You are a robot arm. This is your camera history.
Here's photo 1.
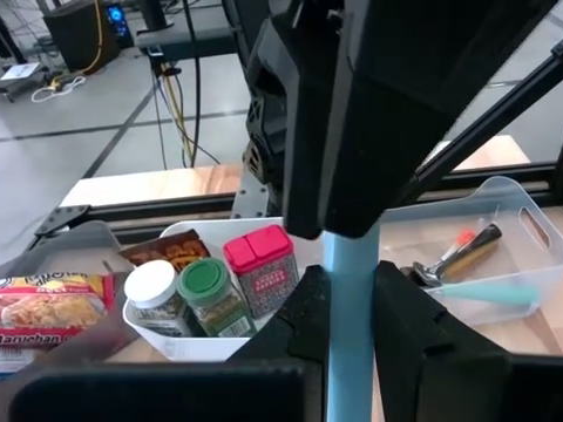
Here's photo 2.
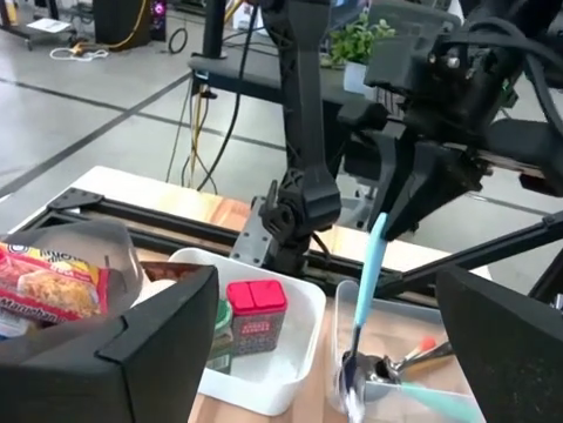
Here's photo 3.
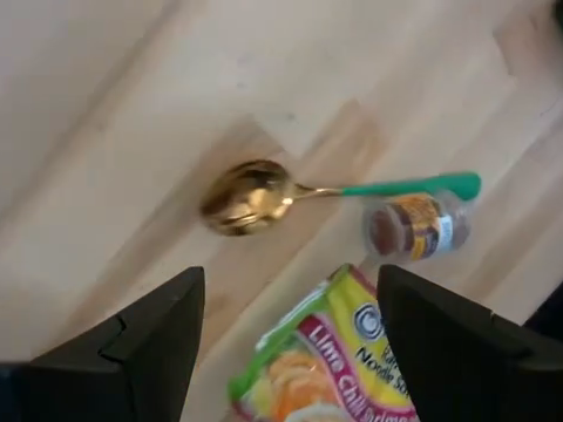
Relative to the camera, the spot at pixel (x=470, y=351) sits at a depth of 7 cm.
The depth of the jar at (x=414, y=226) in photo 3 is 23 cm.
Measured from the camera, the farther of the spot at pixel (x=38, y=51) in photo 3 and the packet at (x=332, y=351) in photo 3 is the packet at (x=332, y=351) in photo 3.
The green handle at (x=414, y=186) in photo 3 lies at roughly 26 cm from the camera.
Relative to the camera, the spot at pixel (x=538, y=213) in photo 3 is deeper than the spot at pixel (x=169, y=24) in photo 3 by 13 cm.
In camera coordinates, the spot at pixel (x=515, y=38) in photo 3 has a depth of 25 cm.
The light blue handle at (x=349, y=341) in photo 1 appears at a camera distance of 10 cm.
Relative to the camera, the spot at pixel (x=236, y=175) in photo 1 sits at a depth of 65 cm.
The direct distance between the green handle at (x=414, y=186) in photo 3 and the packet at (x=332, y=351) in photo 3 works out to 12 cm.
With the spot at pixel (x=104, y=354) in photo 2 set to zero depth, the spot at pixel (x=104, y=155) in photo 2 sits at 233 cm.
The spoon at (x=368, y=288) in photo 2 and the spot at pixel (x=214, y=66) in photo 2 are 80 cm apart.
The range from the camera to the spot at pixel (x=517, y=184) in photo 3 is 29 cm.
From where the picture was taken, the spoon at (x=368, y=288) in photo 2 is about 29 cm away.
